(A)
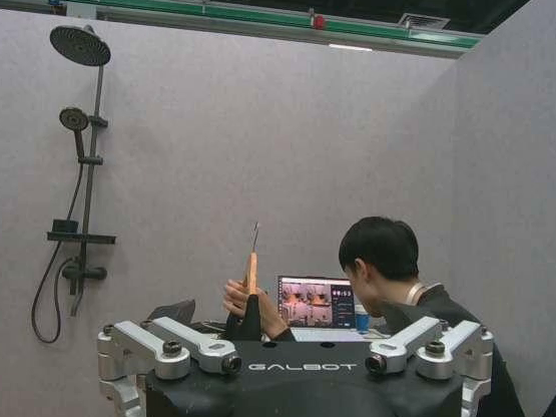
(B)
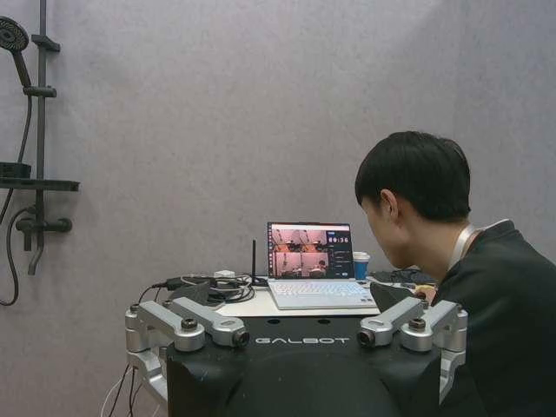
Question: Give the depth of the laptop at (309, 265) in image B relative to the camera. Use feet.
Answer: 4.4 feet.

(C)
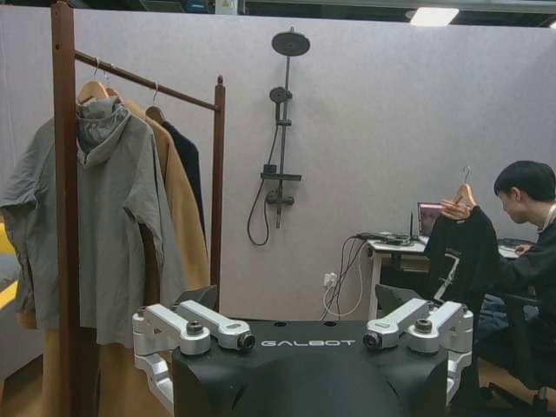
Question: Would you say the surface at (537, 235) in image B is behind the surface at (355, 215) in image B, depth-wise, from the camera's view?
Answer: No.

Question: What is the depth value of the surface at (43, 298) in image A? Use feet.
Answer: 5.9 feet.

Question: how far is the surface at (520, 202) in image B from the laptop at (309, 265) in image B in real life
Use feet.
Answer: 2.7 feet.

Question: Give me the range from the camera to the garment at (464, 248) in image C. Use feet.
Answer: 4.2 feet.

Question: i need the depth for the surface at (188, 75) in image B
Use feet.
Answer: 4.8 feet.

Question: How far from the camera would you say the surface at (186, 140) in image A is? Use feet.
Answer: 6.4 feet.

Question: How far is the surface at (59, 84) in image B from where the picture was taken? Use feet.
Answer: 4.6 feet.

